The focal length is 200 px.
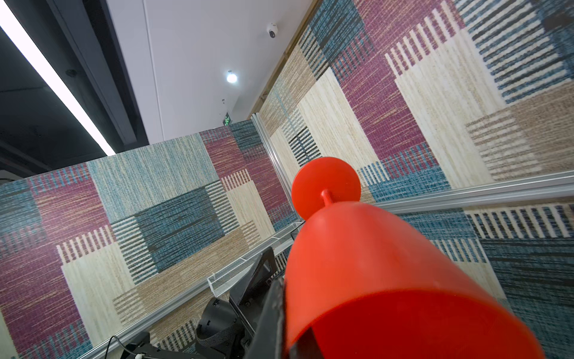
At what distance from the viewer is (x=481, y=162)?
424 mm

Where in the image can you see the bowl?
[372,264]

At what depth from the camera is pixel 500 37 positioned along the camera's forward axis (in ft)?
1.12

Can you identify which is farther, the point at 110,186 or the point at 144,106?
the point at 144,106

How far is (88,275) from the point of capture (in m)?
0.63

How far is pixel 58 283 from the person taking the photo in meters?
0.60

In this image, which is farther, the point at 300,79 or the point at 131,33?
the point at 131,33

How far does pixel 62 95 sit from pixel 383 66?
2.43 meters

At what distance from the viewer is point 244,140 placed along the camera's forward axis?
3.255 feet

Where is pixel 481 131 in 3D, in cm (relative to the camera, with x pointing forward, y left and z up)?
(40.5, -39.8, 8.6)

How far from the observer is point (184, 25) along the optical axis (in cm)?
166.8

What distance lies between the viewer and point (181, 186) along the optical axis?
0.81m

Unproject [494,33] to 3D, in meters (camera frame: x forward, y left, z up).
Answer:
(0.345, -0.361, 0.230)

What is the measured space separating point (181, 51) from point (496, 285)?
2.42m

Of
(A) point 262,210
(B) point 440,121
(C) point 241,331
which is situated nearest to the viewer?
(C) point 241,331

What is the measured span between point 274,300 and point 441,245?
2.169 feet

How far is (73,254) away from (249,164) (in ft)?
2.18

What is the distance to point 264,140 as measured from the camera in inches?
40.68
